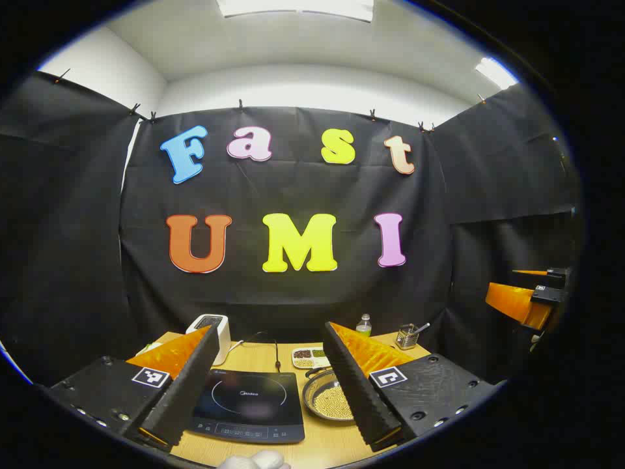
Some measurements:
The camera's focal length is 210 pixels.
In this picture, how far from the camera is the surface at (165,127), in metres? 0.825 metres.
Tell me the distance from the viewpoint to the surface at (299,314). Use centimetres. 86.3 centimetres.
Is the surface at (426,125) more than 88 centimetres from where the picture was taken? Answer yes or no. Yes.
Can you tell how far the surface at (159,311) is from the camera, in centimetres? 71.4 centimetres.
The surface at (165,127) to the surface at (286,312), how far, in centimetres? 131.3 centimetres.
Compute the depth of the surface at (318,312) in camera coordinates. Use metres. 0.885 metres.
